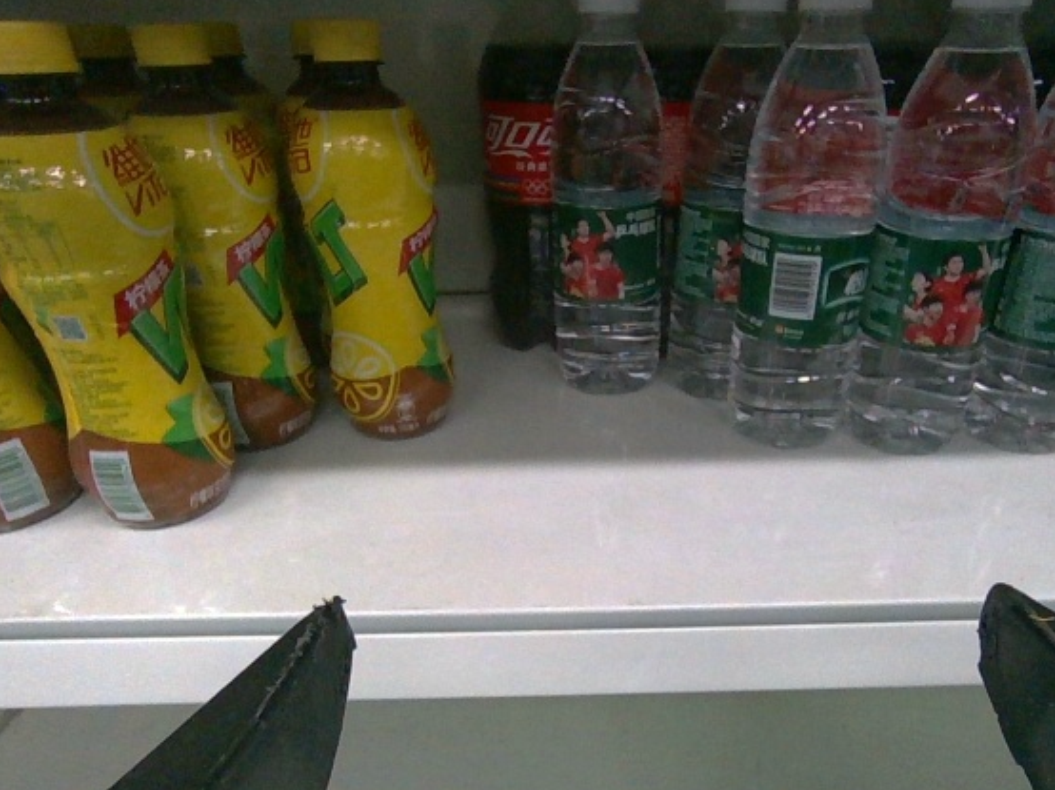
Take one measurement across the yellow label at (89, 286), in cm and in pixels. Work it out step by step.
Actual size ≈ 12.0 cm
Opposite edges: (52, 135), (128, 440)
Size in the image = √((128 − 52)² + (440 − 135)²) = 314 px
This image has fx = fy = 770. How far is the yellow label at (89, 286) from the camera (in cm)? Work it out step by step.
Distance from the camera = focal length × actual size / size in the image = 770 × 12.0 / 314 = 29.4 cm
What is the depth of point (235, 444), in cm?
41.0
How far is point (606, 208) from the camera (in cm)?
41.5
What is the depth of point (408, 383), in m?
0.407
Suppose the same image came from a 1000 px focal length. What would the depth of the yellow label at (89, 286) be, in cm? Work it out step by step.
Distance from the camera = focal length × actual size / size in the image = 1000 × 12.0 / 314 = 38.2 cm
